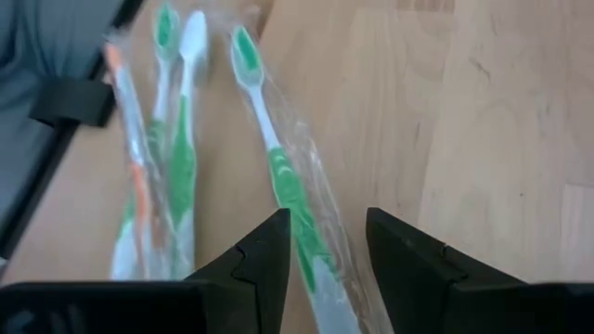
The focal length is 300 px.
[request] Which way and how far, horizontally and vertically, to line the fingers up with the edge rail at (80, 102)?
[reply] left by 5.2 in; up by 1.3 in
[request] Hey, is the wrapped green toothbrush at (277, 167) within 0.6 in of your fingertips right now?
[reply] no
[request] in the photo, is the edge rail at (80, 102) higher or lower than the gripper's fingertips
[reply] higher
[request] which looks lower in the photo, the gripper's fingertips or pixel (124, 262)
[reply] pixel (124, 262)
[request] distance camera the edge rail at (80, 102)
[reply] 6.5 in
